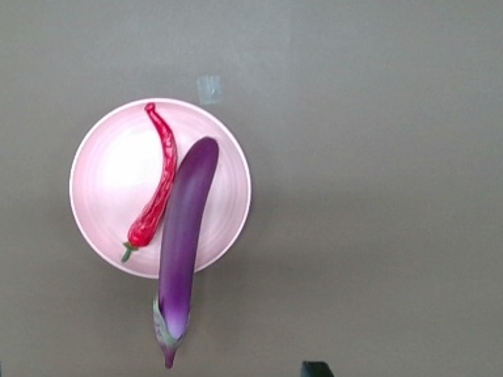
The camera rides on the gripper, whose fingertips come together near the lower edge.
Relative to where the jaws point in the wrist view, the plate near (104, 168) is 0.041m up.
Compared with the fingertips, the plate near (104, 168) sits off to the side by 0.081m to the left.
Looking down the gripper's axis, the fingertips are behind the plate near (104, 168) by 0.409m.
